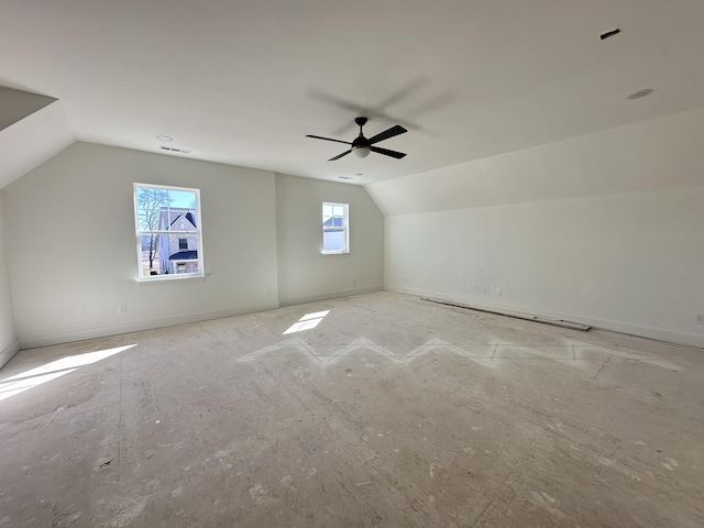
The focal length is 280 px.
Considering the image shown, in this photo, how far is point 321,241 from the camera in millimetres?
6387

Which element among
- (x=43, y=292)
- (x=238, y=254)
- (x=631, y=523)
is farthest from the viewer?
(x=238, y=254)

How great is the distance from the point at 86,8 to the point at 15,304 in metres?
3.83

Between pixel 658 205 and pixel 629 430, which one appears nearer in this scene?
pixel 629 430

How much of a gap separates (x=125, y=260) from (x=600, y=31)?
567 centimetres

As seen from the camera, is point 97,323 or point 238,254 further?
point 238,254

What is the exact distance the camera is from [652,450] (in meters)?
1.83

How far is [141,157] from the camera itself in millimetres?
4211

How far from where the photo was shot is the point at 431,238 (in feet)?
21.7

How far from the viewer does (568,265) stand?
462 centimetres

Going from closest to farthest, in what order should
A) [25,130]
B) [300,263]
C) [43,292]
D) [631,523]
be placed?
[631,523] → [25,130] → [43,292] → [300,263]

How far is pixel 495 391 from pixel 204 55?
12.0ft

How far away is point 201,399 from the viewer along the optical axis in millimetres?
2469

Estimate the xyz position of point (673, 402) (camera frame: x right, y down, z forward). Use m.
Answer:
(2.71, 1.16, 2.36)

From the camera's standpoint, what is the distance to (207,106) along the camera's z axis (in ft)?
9.25

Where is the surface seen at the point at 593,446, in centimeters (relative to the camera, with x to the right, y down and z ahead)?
(161, 121, 187)

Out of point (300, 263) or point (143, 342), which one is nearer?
point (143, 342)

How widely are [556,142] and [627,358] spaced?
285 cm

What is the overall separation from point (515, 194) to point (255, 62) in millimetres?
4618

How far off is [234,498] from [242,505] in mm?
68

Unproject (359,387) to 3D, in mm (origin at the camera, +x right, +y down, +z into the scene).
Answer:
(67, 1161, 2633)

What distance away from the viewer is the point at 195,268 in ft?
15.9

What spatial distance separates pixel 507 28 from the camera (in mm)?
1815
